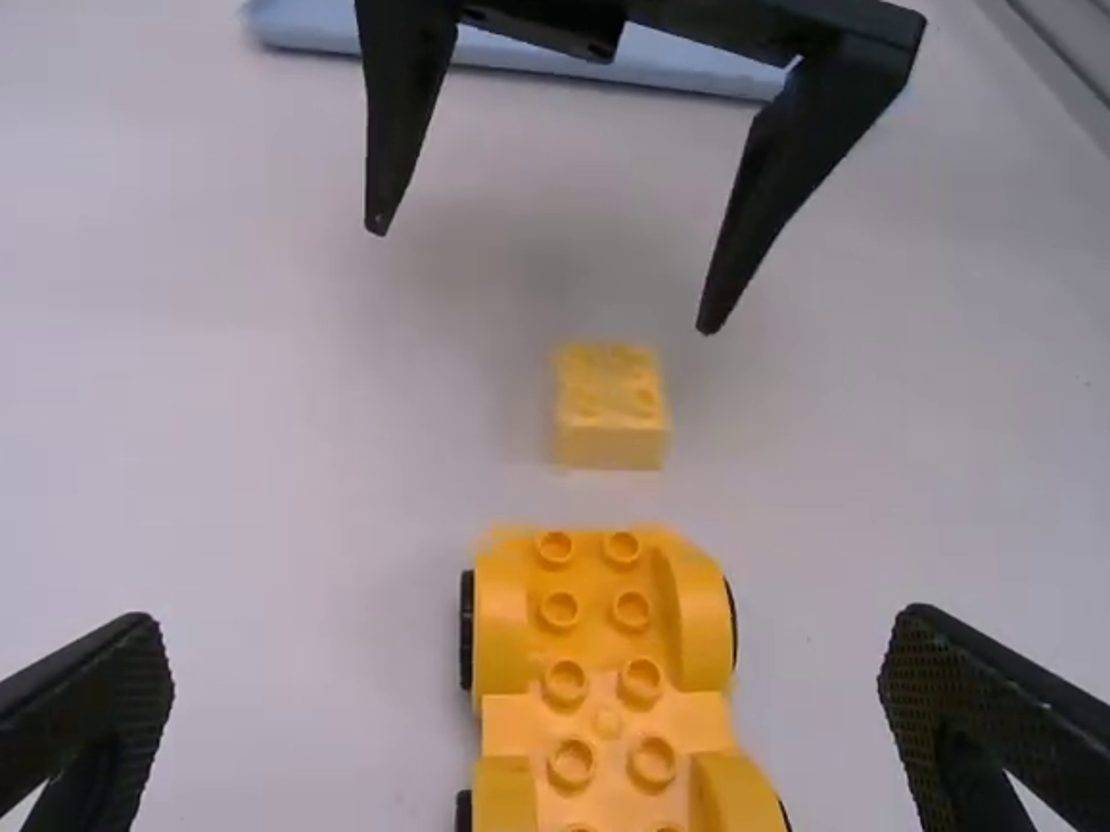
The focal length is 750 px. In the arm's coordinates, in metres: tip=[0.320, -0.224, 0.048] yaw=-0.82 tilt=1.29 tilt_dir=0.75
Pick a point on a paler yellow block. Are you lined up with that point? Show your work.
Paler yellow block: at (612, 415)
Spot straight below the gripper: (529, 808)
Error right in the image: about 0.025 m
Error up in the image: about 0.107 m
Image right, in the arm's axes = (cos(yaw), sin(yaw)) = (cos(-0.82), sin(-0.82)) = (0.682, -0.731)
Image up, in the arm's axes = (-sin(yaw), cos(yaw)) = (0.731, 0.682)
Move = error right * image right + error up * image up = 0.025 * (0.682, -0.731) + 0.107 * (0.731, 0.682) = (0.095, 0.055) m
Target = tip + move = (0.320, -0.224) + (0.095, 0.055) = (0.415, -0.169) m
Distance to move = sqrt(0.095^2 + 0.055^2) = 0.110 m
Lined up (within 0.02 m)? 0.110 >= 0.02, so no
